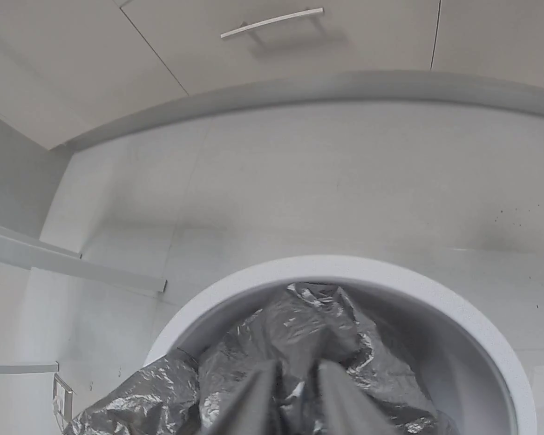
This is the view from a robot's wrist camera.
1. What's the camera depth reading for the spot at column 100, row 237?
Roughly 58.9cm
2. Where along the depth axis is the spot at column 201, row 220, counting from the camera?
Roughly 47.9cm
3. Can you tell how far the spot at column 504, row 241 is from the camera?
Roughly 27.3cm
